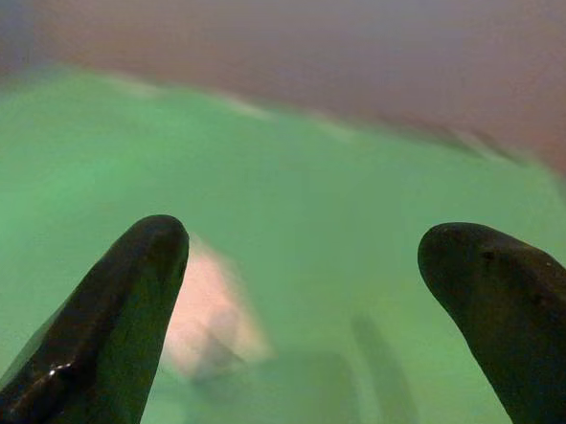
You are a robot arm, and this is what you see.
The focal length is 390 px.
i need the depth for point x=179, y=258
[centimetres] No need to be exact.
Approximately 9 cm.
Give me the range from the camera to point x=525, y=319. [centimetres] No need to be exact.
Maybe 7 cm.
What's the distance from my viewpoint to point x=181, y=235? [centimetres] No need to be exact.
Somewhere near 10 cm.
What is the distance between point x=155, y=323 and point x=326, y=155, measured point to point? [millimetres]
About 318 mm, straight-line.
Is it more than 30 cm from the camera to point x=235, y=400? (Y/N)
N
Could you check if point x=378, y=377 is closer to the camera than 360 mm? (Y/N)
Y
